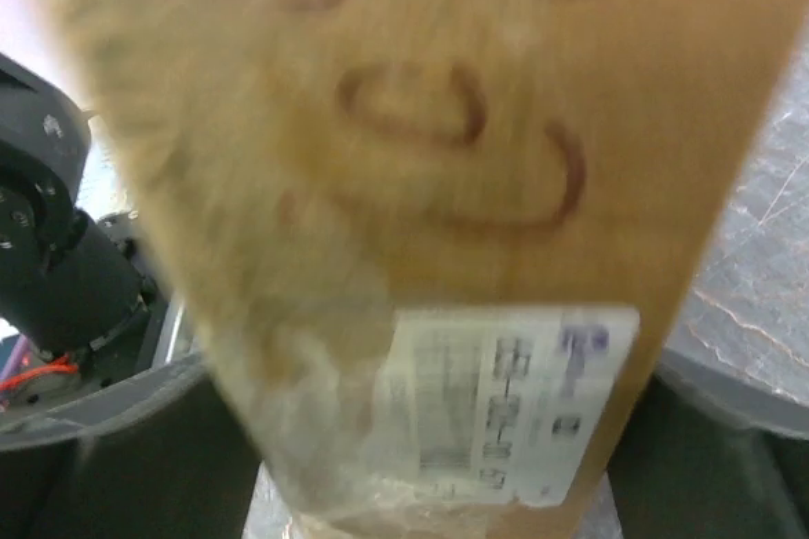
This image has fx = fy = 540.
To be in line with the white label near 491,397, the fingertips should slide 0.010 m right.
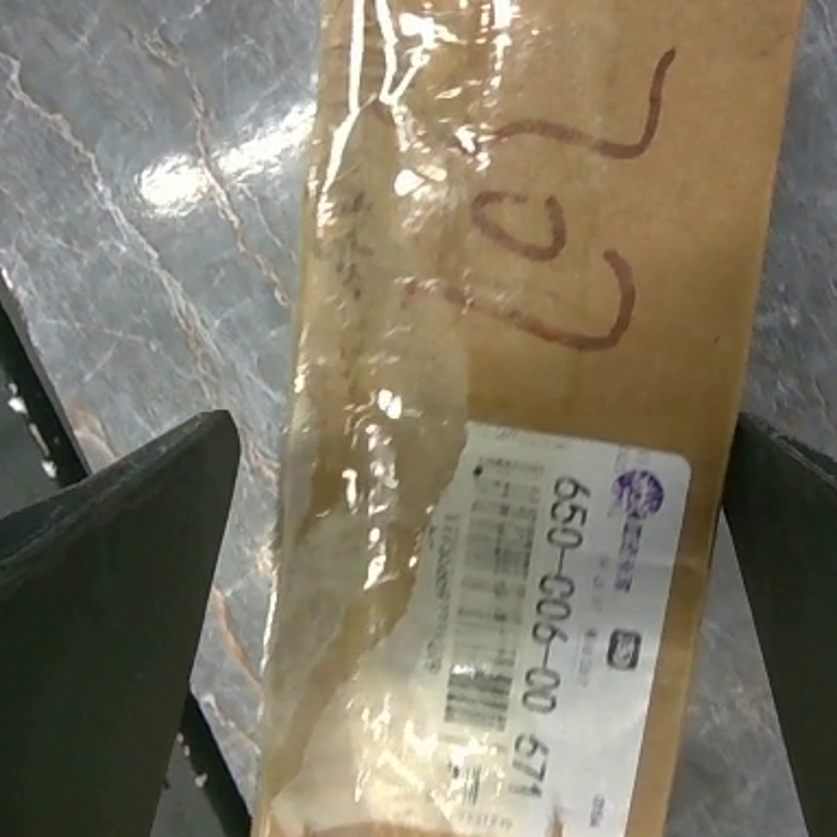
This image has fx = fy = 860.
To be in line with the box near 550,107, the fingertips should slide 0.012 m right.
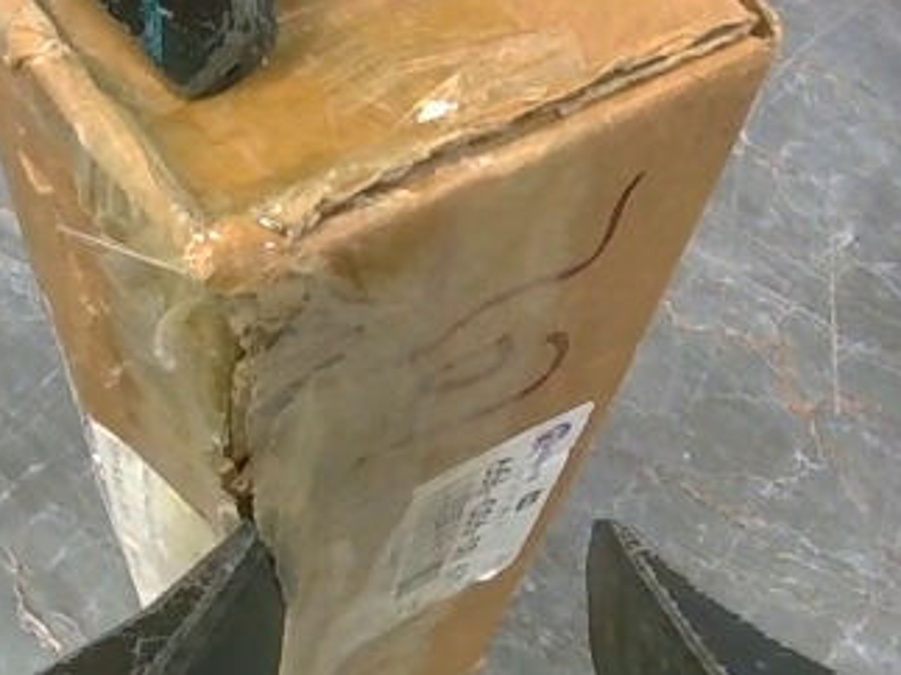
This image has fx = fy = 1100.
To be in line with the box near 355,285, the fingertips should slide 0.008 m left.
